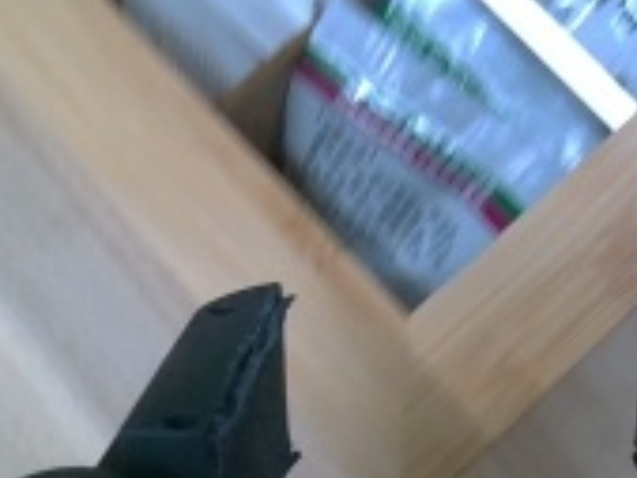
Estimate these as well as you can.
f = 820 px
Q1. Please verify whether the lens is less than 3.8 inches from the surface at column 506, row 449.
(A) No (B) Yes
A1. (A) No

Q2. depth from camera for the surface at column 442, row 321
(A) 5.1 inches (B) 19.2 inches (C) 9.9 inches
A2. (A) 5.1 inches

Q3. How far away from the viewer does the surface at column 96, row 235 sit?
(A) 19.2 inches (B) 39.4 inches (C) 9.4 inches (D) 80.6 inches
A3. (C) 9.4 inches

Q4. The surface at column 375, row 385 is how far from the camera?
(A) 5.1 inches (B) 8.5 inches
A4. (A) 5.1 inches

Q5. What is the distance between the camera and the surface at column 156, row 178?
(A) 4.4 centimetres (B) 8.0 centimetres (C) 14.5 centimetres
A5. (C) 14.5 centimetres

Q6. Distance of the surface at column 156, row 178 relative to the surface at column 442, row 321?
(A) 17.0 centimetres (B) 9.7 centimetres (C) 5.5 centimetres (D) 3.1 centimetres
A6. (C) 5.5 centimetres

